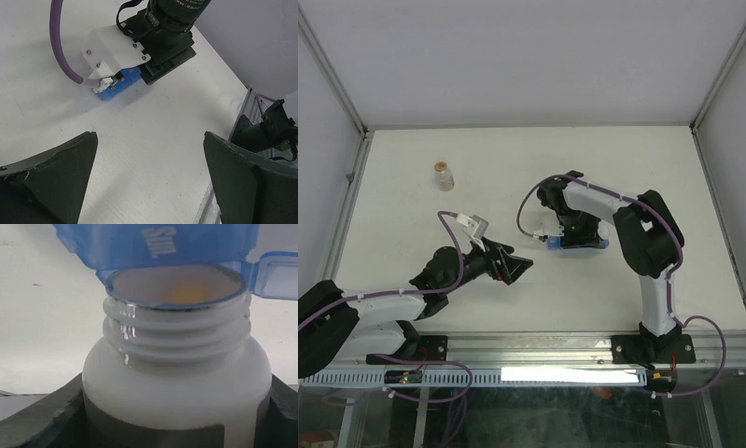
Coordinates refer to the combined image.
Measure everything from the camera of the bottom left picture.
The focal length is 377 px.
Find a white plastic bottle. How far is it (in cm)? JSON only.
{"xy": [177, 377], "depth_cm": 8.4}
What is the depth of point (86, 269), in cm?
14.5
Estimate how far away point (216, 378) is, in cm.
8.5
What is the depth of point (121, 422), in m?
0.09
